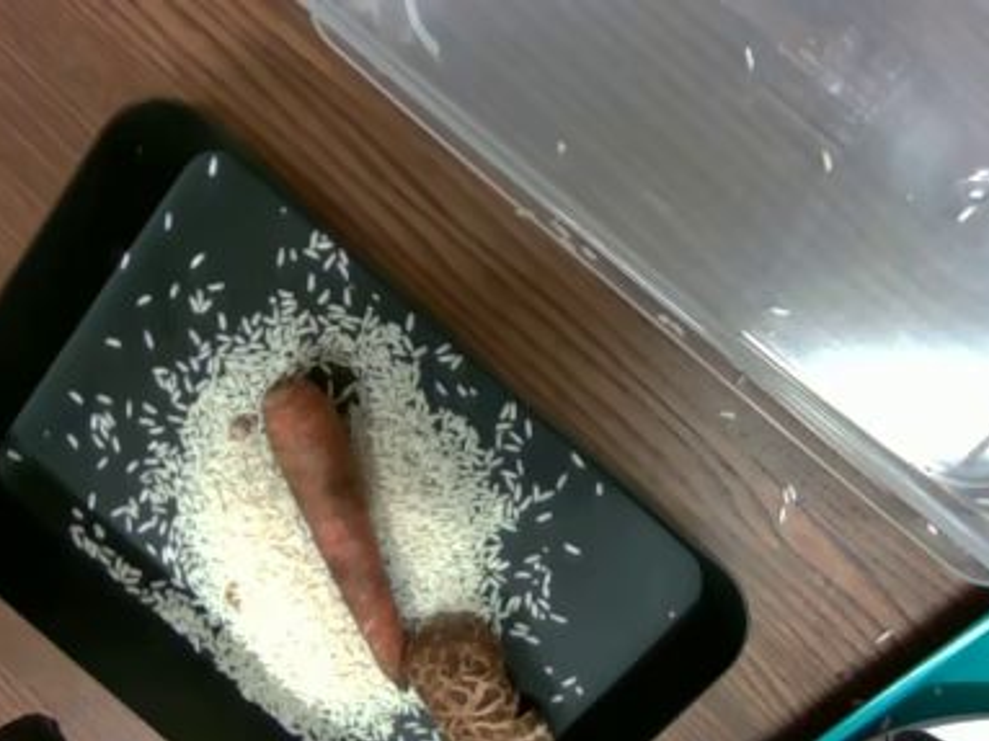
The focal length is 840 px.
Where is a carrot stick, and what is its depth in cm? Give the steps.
Pixel: (298, 411)
Opposite edges: (283, 380), (402, 657)
Apparent size = √((402 − 283)² + (657 − 380)²) = 301 px
Physical size ≈ 11.2 cm
Depth = focal length × physical size ÷ apparent size = 840 × 11.2 ÷ 301 = 31.3 cm
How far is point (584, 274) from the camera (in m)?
0.30
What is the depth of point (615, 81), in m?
0.28
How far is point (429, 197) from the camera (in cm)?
30.0
